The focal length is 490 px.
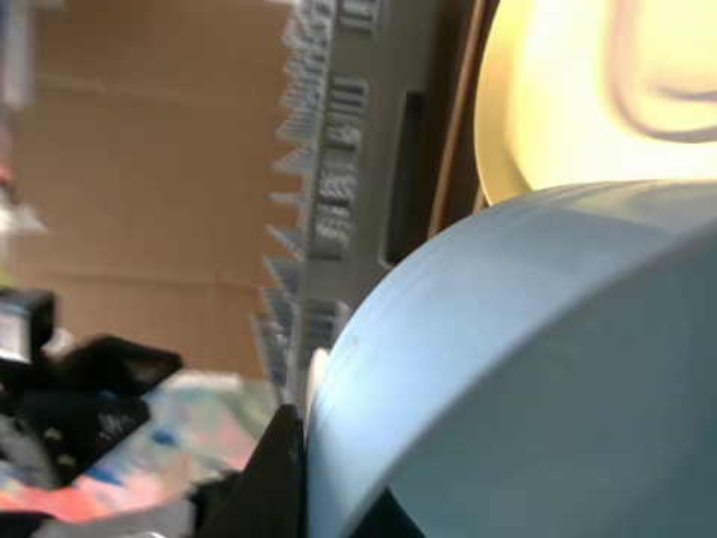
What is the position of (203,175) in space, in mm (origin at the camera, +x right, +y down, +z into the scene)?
(-325, -196, 986)

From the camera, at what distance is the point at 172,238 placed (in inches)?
38.94

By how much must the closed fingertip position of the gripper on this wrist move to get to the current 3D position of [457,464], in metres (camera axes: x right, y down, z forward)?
(0.034, 0.011, 0.022)

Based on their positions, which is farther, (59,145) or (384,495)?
(59,145)

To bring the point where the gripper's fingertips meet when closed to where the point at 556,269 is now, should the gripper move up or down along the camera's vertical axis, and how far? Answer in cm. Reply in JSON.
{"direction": "up", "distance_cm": 3.4}

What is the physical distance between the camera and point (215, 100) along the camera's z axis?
969mm

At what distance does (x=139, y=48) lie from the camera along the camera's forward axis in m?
0.92

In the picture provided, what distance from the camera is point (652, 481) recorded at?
121 mm

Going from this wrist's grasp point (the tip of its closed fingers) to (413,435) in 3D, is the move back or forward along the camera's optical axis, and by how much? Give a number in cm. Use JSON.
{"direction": "back", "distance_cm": 3.7}

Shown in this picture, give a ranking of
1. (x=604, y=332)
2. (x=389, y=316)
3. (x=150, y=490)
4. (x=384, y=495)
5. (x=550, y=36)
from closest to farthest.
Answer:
(x=384, y=495) < (x=389, y=316) < (x=604, y=332) < (x=550, y=36) < (x=150, y=490)

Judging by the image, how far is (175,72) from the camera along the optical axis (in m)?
0.94

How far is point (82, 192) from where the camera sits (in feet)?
3.05

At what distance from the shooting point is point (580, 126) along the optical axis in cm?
24.1

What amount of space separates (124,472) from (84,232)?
0.57 m

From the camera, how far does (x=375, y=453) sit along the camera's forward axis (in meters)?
0.06

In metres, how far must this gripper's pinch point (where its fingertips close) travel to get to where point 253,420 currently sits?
1.11

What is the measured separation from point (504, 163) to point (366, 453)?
252 millimetres

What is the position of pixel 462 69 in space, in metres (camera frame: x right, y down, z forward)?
(0.075, -0.146, 0.362)

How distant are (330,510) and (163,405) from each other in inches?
45.23

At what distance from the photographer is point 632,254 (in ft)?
0.18

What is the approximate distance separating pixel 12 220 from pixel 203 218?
0.38 metres

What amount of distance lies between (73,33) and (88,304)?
54.1 cm

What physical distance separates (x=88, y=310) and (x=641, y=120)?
103.4 cm

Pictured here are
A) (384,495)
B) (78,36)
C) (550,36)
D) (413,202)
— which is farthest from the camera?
(78,36)

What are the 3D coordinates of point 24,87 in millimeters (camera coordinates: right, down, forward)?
(-653, -356, 875)

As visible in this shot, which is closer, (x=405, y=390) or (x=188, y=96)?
(x=405, y=390)

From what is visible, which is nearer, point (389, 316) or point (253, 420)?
point (389, 316)
